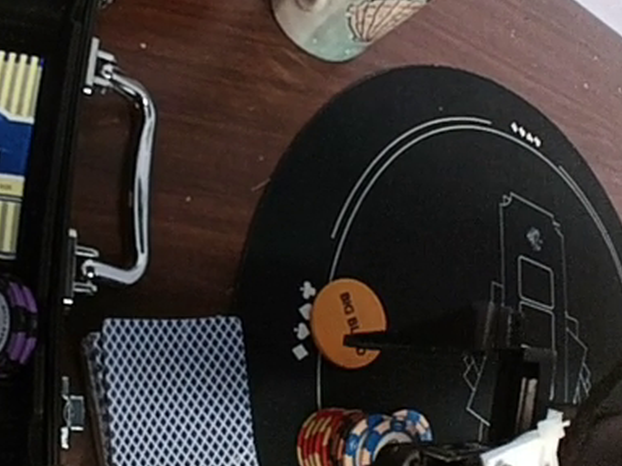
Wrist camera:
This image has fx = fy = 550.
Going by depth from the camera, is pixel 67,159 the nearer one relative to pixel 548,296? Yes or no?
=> yes
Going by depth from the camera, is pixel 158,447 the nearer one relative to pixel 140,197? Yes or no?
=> yes
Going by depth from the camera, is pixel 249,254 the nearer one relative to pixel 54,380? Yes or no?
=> no
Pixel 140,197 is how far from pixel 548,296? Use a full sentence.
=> The distance of pixel 548,296 from pixel 140,197 is about 31.7 cm.
